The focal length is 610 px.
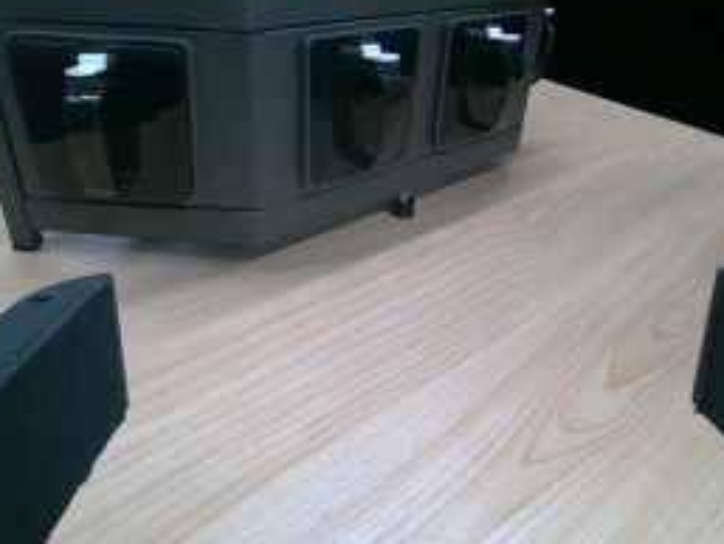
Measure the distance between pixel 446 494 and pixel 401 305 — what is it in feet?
0.452

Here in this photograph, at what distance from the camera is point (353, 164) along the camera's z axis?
399 mm

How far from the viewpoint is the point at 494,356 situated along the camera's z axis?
13.48 inches

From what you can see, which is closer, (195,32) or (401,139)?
(195,32)

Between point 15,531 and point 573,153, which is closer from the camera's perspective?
point 15,531

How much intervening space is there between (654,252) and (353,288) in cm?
24.4

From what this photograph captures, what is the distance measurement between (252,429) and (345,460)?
4.5cm

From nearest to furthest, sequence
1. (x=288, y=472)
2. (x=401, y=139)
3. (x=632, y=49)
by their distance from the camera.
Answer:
1. (x=288, y=472)
2. (x=401, y=139)
3. (x=632, y=49)

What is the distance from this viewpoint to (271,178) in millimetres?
364

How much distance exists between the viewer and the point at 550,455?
285mm

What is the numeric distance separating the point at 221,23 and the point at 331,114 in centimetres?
9.0

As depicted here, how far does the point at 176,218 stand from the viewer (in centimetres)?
37.0

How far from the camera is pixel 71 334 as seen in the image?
78mm

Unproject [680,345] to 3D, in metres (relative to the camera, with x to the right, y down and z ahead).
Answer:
(0.189, 0.043, 0.370)

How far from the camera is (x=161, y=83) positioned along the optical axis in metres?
0.317

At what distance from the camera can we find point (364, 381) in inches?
12.41

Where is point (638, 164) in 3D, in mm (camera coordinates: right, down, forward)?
(285, -111, 637)

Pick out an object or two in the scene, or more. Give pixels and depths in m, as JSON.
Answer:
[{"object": "rack", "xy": [254, 100], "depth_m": 0.329}]
